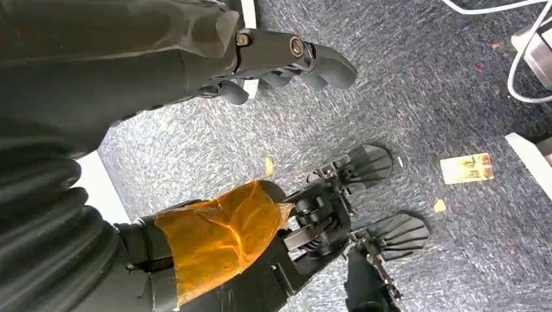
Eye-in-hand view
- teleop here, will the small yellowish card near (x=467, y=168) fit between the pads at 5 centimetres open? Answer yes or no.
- No
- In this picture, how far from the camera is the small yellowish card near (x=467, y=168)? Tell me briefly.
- The distance between the lens and the small yellowish card near (x=467, y=168) is 62.0 centimetres.
